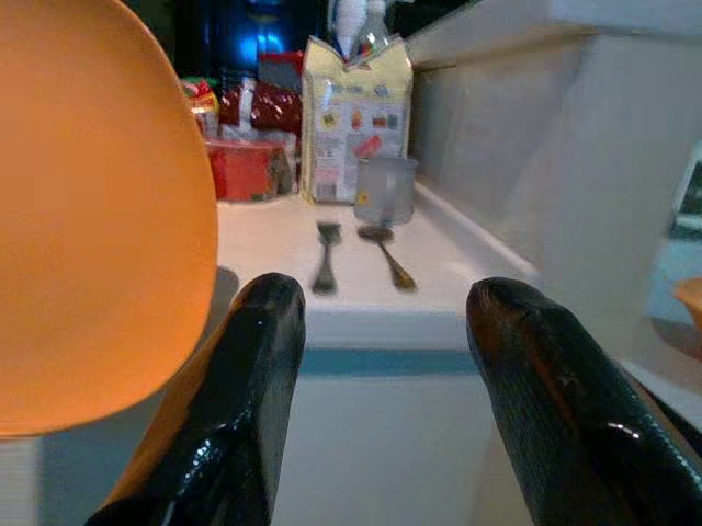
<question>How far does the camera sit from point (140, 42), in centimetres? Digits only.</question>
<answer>23</answer>
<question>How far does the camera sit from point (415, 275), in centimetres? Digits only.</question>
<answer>38</answer>
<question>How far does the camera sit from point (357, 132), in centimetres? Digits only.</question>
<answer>58</answer>
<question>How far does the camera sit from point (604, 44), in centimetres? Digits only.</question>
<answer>27</answer>
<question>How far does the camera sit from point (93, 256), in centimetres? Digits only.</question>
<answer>25</answer>
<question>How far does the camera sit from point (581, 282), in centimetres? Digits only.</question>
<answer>32</answer>
